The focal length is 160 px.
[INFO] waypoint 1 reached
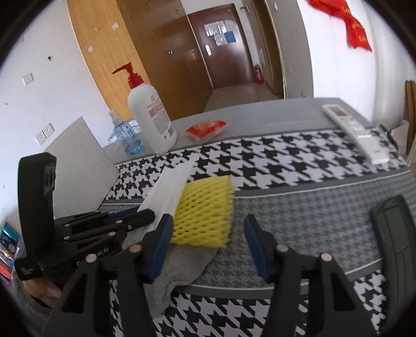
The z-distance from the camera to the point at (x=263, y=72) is 262.1 centimeters.
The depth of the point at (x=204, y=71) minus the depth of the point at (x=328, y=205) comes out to 270.8 centimeters.
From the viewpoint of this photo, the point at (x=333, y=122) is 23.2 centimeters away.
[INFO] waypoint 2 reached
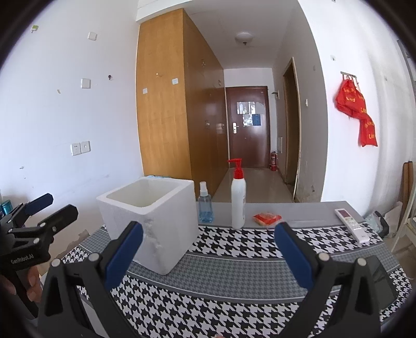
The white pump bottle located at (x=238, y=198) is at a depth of 41.0 centimeters.
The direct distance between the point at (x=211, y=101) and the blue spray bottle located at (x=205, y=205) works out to 214.8 centimeters.
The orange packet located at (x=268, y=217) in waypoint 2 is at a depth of 43.7 centimeters.
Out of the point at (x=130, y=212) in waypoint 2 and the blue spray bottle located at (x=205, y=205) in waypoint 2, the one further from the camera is the blue spray bottle located at (x=205, y=205) in waypoint 2.
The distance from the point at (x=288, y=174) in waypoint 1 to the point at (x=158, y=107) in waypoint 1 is 25.1 centimeters.
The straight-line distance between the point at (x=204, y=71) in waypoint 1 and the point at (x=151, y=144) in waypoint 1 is 335.1 centimeters.
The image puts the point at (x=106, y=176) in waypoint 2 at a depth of 119.1 centimeters.
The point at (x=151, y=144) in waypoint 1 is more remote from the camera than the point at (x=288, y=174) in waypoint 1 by 11.1 centimeters.
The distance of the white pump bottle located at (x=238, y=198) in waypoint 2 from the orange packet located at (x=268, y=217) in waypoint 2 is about 12.1 centimeters.
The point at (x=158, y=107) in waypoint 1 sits 27.2 centimeters from the camera.
